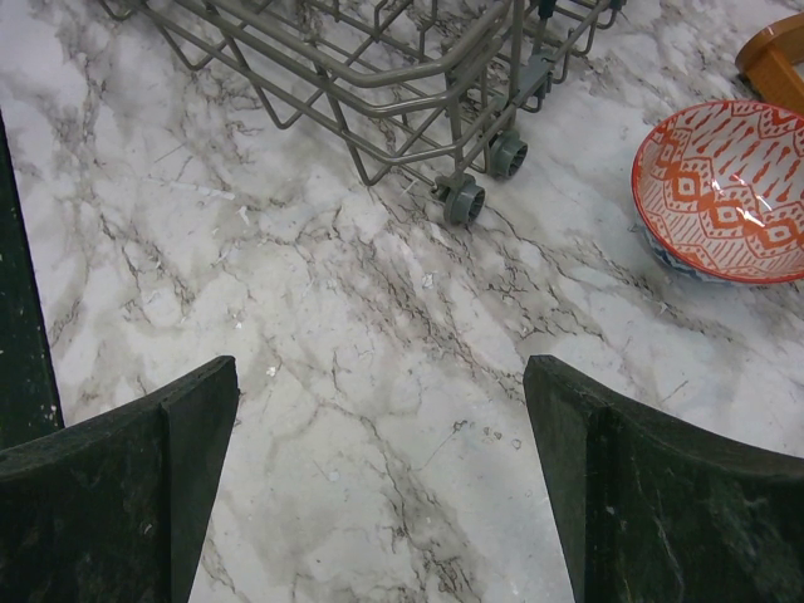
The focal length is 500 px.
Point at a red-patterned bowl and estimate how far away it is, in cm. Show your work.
Pixel: (719, 168)
Endpoints: (717, 102), (717, 277)
Size in the image = 277 - 102 = 175 px
Real size ≈ 10.5 cm
Depth = focal length × real size / size in the image = 500 × 10.5 / 175 = 30.0 cm
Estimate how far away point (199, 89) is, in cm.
43.9
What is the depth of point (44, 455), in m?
0.08
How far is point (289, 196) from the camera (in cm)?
38.5
